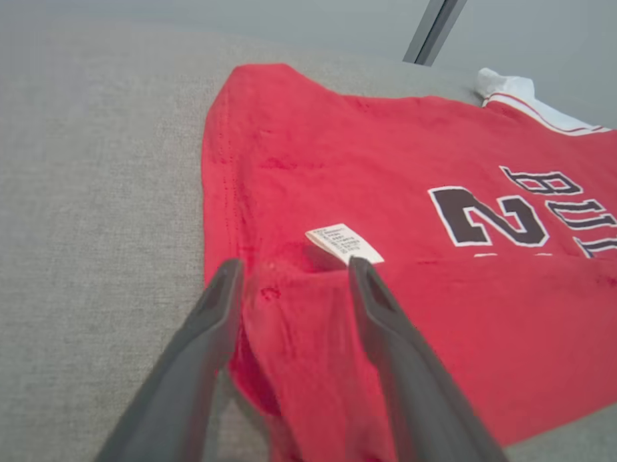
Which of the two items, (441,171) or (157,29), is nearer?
(441,171)

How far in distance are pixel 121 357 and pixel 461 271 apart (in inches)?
6.52

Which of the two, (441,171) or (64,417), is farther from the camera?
(441,171)

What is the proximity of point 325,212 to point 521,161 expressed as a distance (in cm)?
18.4

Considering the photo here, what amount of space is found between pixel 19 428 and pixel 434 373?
14.1 centimetres

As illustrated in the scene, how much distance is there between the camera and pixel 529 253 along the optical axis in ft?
0.66

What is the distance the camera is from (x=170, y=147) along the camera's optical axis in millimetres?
198

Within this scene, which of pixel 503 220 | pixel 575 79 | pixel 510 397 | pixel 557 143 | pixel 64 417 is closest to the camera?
pixel 64 417

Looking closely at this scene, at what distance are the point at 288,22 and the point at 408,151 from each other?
17.66 inches

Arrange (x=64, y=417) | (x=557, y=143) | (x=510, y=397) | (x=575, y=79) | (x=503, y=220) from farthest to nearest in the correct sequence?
(x=575, y=79)
(x=557, y=143)
(x=503, y=220)
(x=510, y=397)
(x=64, y=417)

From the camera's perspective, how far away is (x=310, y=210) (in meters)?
0.18

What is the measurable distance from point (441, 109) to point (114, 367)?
0.913ft

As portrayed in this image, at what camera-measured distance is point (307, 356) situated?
0.14 m

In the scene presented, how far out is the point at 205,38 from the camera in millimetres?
299

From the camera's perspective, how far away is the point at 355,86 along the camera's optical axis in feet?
0.96

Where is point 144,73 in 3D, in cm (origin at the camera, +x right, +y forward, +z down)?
(-12.4, 24.2, -12.0)

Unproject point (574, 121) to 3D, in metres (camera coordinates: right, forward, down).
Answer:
(0.264, 0.320, -0.109)

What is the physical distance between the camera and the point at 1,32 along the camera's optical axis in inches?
9.81

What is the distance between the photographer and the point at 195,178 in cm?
18.7

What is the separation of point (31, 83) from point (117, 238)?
6.12 inches

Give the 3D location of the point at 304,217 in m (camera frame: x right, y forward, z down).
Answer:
(-0.002, 0.176, -0.007)

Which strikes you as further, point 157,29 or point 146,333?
point 157,29

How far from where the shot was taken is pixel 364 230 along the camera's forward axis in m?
0.18
